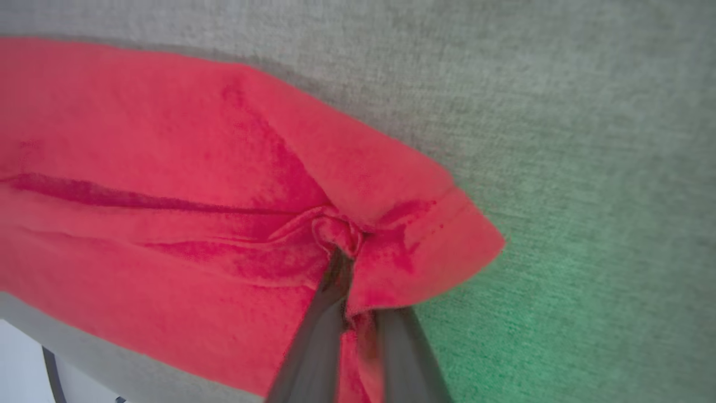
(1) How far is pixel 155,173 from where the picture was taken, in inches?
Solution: It's about 4.0 in away.
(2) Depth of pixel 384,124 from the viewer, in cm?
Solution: Close to 7.9 cm.
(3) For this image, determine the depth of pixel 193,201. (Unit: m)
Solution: 0.101 m from the camera.
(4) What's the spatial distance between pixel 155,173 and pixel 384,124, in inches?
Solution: Just about 3.4 in.
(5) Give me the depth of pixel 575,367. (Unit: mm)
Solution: 84 mm or so.
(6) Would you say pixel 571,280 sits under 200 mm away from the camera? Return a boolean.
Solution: True
